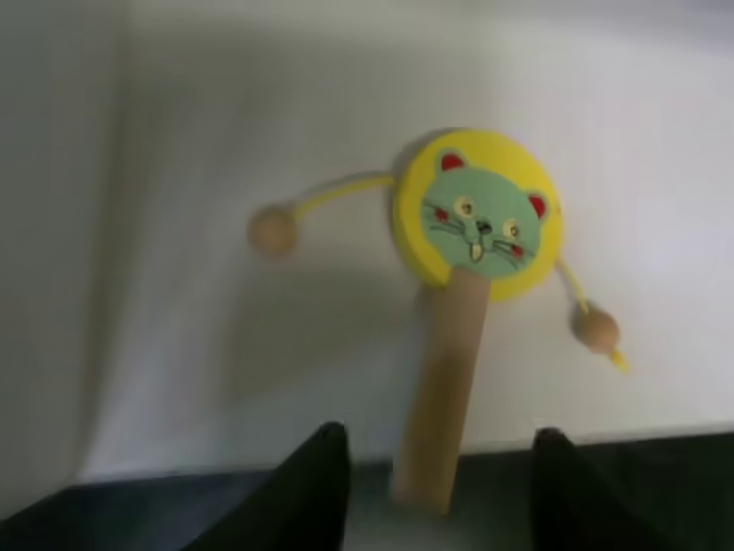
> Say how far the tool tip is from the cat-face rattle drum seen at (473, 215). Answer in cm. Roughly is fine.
8
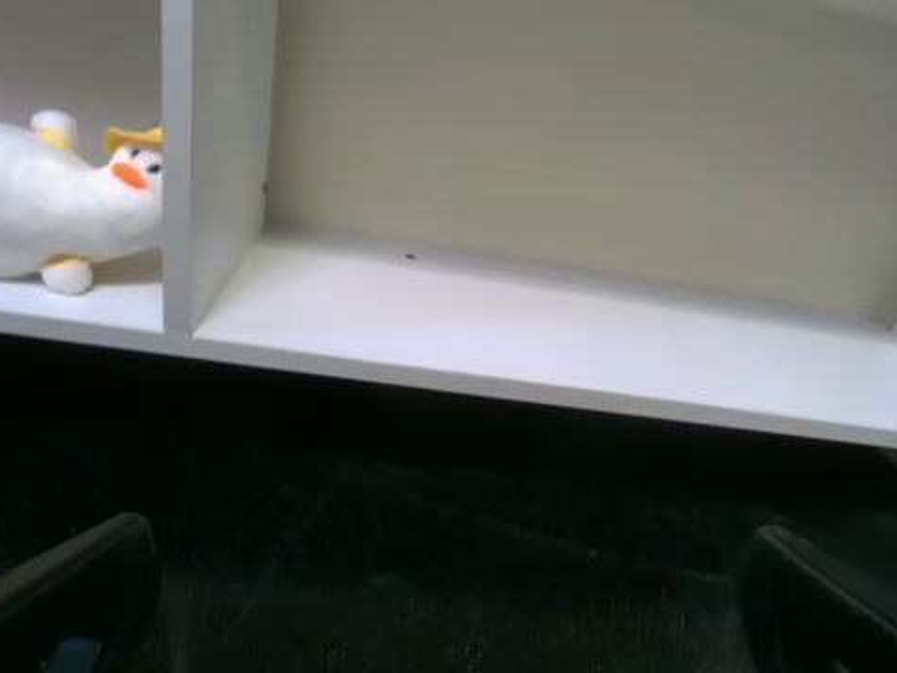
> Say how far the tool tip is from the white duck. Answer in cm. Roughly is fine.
28
